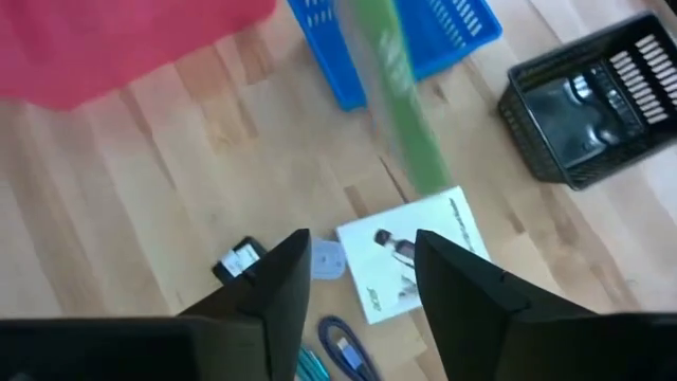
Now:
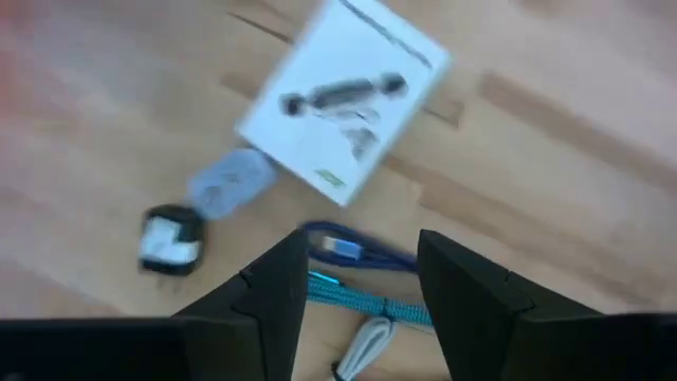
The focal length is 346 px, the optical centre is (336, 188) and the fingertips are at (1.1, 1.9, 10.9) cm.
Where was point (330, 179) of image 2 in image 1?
[374, 301]
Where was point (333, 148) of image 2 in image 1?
[389, 282]
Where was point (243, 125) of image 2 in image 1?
[343, 228]
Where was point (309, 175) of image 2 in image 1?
[362, 287]
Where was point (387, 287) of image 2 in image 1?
out of view
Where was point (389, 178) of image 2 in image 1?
[408, 326]
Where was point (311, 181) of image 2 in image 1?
[361, 292]
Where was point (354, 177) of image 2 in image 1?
[389, 310]
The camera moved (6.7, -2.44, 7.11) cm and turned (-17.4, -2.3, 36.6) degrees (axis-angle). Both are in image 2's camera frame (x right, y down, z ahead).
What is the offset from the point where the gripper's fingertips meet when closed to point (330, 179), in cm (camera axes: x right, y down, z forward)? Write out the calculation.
Match in image 1: (374, 301)
Lens distortion: small
Corrected for the turn = (374, 301) rotated by (17.4, 2.3, -36.6) degrees = (412, 152)
Parallax in x = 412 - 330 = 82 px
Pixels from centre = 412 - 336 = 76 px
Depth = (focal length * move right - pixels from centre * move ahead) / parallax = (346 * 6.7 - 76 * 7.11) / 82 = (2318.2 - 540.36) / 82 = 1777.84 / 82 = 21.7 cm
Right of the camera = (x - centre x) * depth / focal length = (330 - 336) * 21.7 / 346 = -0.4 cm
Down from the camera = (y - centre y) * depth / focal length = (179 - 188) * 21.7 / 346 = -0.6 cm
From the fingertips = (right, down, depth) - fingertips = (-0.4, -0.6, 21.7) - (1.1, 1.9, 10.9) = (-1.5, -2.5, 10.8) cm
Between the fingers? no
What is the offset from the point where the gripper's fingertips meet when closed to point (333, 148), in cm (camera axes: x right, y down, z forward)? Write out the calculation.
Match in image 1: (389, 282)
Lens distortion: small
Corrected for the turn = (389, 282) rotated by (17.4, 2.3, -36.6) degrees = (414, 128)
Parallax in x = 414 - 333 = 81 px
Pixels from centre = 414 - 336 = 78 px
Depth = (focal length * move right - pixels from centre * move ahead) / parallax = (346 * 6.7 - 78 * 7.11) / 81 = (2318.2 - 554.58) / 81 = 1763.62 / 81 = 21.8 cm
Right of the camera = (x - centre x) * depth / focal length = (333 - 336) * 21.8 / 346 = -0.2 cm
Down from the camera = (y - centre y) * depth / focal length = (148 - 188) * 21.8 / 346 = -2.5 cm
From the fingertips = (right, down, depth) - fingertips = (-0.2, -2.5, 21.8) - (1.1, 1.9, 10.9) = (-1.3, -4.4, 10.9) cm
Between the fingers? no
